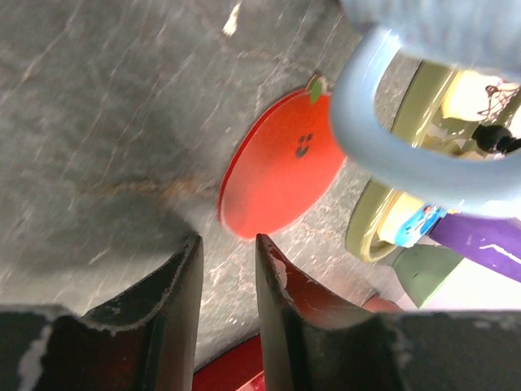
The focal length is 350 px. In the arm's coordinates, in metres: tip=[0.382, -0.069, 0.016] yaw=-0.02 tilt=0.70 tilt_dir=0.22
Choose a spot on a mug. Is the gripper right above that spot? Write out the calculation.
Mug: pixel (500, 37)
Where the gripper would land: (214, 229)
Offset right in the picture ≈ 0.039 m
Offset up in the picture ≈ 0.087 m
Picture right, in the arm's axes = (cos(yaw), sin(yaw)) = (cos(-0.02), sin(-0.02)) = (1.000, -0.020)
Picture up, in the arm's axes = (-sin(yaw), cos(yaw)) = (0.020, 1.000)
Move = offset right × picture right + offset up × picture up = 0.039 × (1.000, -0.020) + 0.087 × (0.020, 1.000) = (0.041, 0.086) m
New position = tip + move = (0.382, -0.069) + (0.041, 0.086) = (0.423, 0.017) m
Distance to move = √(0.041² + 0.086²) = 0.095 m
Lined up (within 0.02 m)? 0.095 ≥ 0.02, so no
